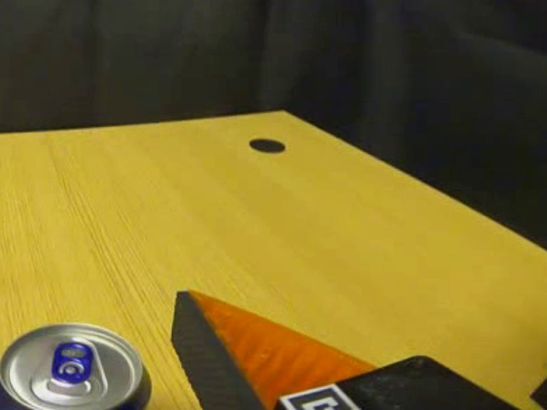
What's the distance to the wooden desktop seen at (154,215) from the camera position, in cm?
42.4 cm.
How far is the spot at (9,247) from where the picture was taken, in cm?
32.3 cm.
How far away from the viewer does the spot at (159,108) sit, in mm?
720 mm.
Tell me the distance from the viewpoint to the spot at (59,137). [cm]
54.9 cm.
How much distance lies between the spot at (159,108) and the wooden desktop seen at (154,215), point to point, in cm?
36.7 cm.
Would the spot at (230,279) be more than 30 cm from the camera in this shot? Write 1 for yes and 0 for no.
1
